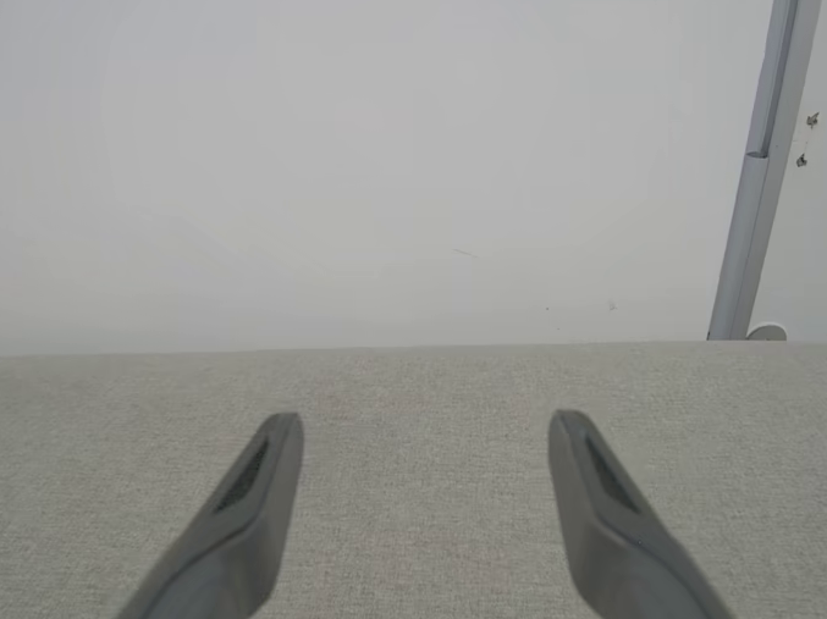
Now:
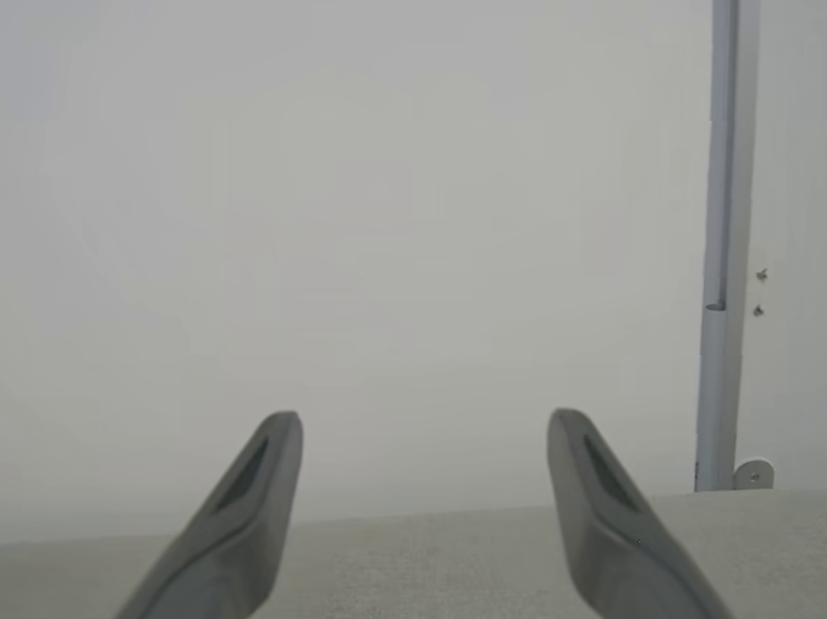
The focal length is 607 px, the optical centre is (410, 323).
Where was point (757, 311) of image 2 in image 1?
[801, 161]
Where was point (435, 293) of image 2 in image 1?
[457, 116]
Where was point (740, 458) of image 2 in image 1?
[757, 314]
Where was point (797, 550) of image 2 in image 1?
[813, 393]
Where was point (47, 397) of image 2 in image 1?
[41, 210]
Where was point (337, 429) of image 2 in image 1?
[345, 261]
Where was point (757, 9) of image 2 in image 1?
out of view
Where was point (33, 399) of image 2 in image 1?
[27, 212]
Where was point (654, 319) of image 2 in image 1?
[690, 161]
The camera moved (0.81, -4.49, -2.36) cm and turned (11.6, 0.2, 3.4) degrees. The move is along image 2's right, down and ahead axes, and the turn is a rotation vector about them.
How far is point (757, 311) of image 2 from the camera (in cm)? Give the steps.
In image 1: (801, 161)
Lens distortion: small
Corrected for the turn = (801, 161) rotated by (-11.6, -0.2, -3.4) degrees = (778, 266)
Disparity in y = 266 − 311 = -45 px
Pixels from centre = 266 − 323 = -57 px
Depth = (focal length × move down − pixels from centre × move ahead) / disparity = (607 × (-4.49) − (-57) × (-2.36)) / (-45) = (-2725.43 − 134.52) / (-45) = -2859.95 / (-45) = 63.6 cm
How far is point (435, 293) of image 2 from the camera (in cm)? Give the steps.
In image 1: (457, 116)
Lens distortion: small
Corrected for the turn = (457, 116) rotated by (-11.6, -0.2, -3.4) degrees = (444, 244)
Disparity in y = 244 − 293 = -49 px
Pixels from centre = 244 − 323 = -79 px
Depth = (focal length × move down − pixels from centre × move ahead) / disparity = (607 × (-4.49) − (-79) × (-2.36)) / (-49) = (-2725.43 − 186.44) / (-49) = -2911.87 / (-49) = 59.4 cm
